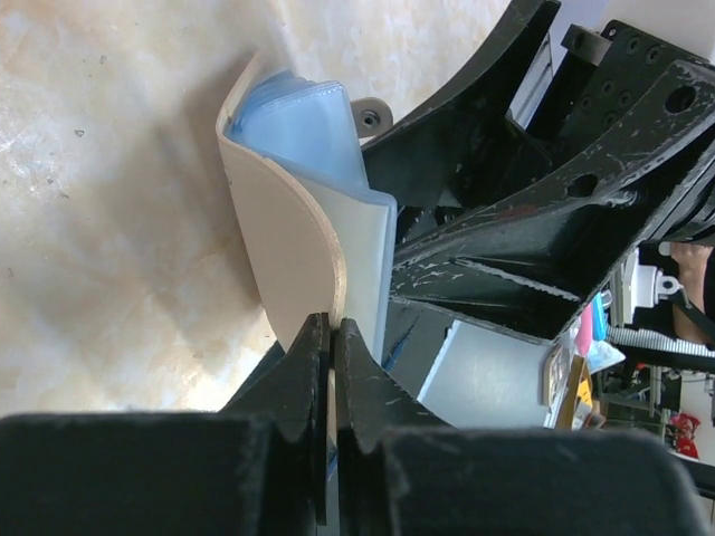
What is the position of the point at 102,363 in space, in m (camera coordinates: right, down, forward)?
(-0.096, 0.036, 0.174)

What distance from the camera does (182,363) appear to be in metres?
0.205

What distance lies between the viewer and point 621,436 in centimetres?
3.3

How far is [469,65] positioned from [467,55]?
25.0 cm

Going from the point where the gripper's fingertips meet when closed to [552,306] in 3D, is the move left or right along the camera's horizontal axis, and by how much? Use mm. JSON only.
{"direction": "right", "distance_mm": 81}

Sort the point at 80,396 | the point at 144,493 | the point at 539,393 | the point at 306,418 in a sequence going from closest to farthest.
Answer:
1. the point at 144,493
2. the point at 306,418
3. the point at 80,396
4. the point at 539,393

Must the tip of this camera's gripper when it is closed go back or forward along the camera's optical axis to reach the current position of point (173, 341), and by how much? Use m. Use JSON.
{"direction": "forward", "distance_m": 0.051}

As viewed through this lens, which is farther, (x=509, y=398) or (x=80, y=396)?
(x=509, y=398)

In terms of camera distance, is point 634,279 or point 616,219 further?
point 634,279

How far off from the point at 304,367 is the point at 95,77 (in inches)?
5.41

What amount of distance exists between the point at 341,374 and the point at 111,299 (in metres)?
0.119

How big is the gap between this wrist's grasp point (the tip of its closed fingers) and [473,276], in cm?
5.9

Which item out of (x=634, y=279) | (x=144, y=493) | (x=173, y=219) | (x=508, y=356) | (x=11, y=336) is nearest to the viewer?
(x=144, y=493)

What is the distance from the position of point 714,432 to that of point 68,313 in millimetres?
6485

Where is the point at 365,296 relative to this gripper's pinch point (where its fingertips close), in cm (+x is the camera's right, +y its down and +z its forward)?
(1.1, -1.0, 0.7)

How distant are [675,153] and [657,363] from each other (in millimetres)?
5375

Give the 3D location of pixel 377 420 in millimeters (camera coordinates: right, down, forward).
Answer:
(3, 23, 74)

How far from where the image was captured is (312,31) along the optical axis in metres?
0.261

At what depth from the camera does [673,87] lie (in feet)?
0.468

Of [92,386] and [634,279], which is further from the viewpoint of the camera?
[634,279]

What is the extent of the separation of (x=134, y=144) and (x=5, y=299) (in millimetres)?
72

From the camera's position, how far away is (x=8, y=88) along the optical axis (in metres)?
0.143

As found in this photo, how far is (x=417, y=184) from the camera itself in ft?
0.758

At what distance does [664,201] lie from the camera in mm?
151

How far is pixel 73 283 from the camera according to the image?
16.3cm

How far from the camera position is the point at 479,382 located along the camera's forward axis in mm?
508

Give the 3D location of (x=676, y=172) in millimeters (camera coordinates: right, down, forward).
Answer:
(94, -28, 147)
